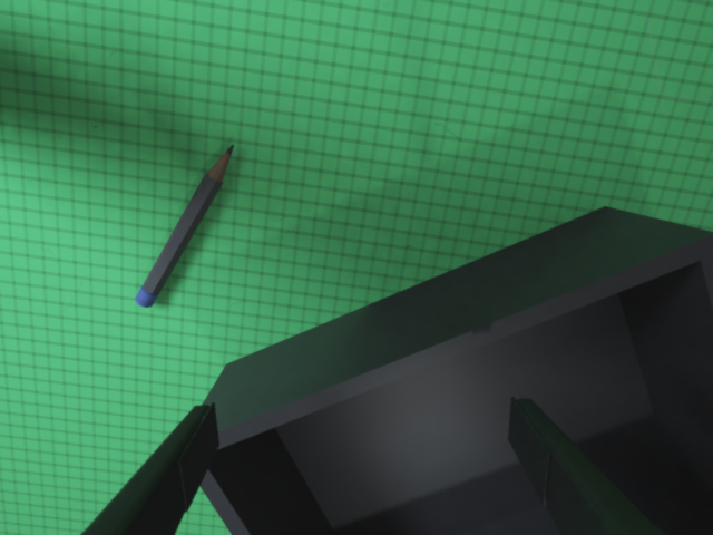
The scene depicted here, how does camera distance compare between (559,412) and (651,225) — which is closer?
(651,225)

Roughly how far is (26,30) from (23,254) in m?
0.11

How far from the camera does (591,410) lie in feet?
0.81

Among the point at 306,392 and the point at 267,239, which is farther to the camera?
the point at 267,239

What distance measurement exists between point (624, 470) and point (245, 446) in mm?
222

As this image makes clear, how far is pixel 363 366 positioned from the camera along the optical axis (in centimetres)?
17.1

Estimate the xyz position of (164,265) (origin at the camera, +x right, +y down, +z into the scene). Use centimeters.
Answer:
(-9.7, -0.1, 21.8)

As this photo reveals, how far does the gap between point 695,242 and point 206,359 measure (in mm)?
230

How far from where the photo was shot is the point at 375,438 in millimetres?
252

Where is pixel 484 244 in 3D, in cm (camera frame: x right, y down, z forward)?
(6.6, -1.2, 22.4)

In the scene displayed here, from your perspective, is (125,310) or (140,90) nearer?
(140,90)

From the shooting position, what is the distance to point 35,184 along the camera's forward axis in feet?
0.71

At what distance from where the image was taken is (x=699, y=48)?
198 mm

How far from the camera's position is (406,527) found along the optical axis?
269mm

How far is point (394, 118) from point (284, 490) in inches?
7.90

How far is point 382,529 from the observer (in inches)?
10.62

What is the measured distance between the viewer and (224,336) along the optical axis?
9.36 inches

